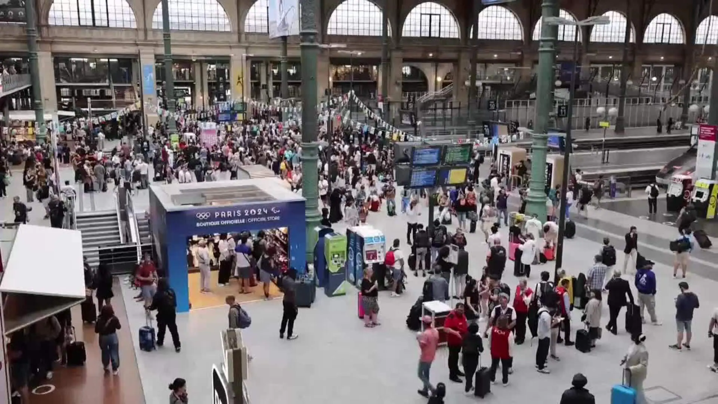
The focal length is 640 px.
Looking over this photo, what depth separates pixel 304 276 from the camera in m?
14.2

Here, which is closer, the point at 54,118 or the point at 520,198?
the point at 520,198

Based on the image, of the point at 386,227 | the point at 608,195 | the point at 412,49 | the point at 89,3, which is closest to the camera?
the point at 386,227

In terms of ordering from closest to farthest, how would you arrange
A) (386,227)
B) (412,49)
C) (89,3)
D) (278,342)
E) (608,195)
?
(278,342), (386,227), (608,195), (89,3), (412,49)

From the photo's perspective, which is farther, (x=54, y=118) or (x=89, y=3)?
(x=89, y=3)

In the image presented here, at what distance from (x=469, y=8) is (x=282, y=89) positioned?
21178mm

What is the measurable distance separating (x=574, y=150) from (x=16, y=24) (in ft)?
132

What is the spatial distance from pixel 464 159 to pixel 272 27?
21665 millimetres

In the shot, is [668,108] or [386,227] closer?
[386,227]

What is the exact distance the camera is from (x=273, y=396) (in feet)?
32.0

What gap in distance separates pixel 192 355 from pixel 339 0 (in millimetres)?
48114

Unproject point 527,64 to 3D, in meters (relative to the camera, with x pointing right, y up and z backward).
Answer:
(16.01, 13.05, -60.53)

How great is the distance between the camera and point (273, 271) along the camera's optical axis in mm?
14398

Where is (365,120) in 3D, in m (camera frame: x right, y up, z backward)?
(0.44, 5.82, -45.50)

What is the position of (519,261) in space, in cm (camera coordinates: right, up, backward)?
(395, -146, -1562)

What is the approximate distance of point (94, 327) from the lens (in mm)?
12867

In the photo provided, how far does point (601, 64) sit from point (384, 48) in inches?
1285

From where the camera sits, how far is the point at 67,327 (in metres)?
11.4

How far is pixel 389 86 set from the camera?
184 ft

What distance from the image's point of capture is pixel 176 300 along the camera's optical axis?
1323cm

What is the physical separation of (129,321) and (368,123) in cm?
3733

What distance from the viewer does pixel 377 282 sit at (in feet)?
47.5

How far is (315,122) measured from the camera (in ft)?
50.2
